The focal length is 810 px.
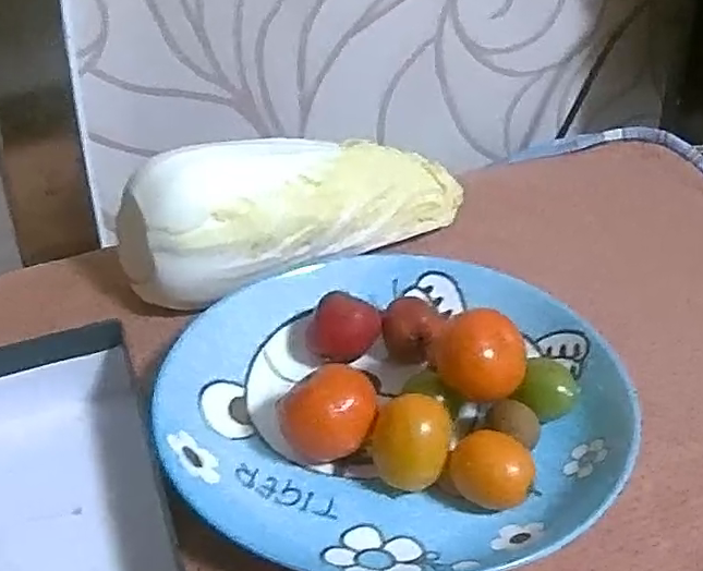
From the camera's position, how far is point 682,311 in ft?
1.404

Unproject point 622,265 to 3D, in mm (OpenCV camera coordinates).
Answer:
(160, -15, 468)

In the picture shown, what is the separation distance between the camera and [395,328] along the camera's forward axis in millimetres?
370

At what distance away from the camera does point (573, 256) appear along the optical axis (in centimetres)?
47.4

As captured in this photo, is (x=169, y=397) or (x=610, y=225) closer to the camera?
(x=169, y=397)

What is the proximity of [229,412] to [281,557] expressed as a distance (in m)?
0.100

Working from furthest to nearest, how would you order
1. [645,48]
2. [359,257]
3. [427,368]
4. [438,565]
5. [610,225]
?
1. [645,48]
2. [610,225]
3. [359,257]
4. [427,368]
5. [438,565]

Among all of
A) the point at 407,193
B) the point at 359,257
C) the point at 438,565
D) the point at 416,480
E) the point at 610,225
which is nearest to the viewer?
the point at 438,565

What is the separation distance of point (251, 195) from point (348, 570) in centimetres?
19.9

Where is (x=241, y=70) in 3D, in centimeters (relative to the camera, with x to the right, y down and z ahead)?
(-7.8, -15.5, 56.9)

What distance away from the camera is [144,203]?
15.34 inches

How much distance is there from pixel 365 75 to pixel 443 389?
0.339 meters

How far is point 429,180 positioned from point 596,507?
0.241m

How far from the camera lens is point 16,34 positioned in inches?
17.32

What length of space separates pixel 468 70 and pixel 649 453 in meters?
0.381

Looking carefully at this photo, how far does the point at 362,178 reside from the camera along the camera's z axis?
0.435 m

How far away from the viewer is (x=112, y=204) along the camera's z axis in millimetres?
583

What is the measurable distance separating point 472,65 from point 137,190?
332 mm

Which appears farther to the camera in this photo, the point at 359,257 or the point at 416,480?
the point at 359,257

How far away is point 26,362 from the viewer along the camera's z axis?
1.122 feet

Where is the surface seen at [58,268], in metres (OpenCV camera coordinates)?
(-0.175, -0.014, 0.467)

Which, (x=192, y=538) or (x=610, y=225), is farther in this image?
(x=610, y=225)

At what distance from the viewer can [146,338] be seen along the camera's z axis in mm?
407
